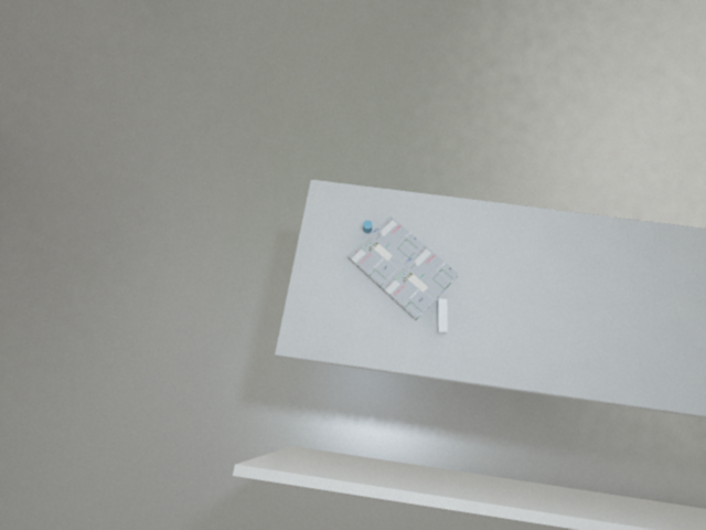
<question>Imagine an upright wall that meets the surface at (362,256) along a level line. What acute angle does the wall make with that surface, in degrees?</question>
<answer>90</answer>
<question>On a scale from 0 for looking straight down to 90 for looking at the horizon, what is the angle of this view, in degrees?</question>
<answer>21</answer>
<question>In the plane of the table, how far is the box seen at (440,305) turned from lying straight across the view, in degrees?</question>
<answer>86</answer>
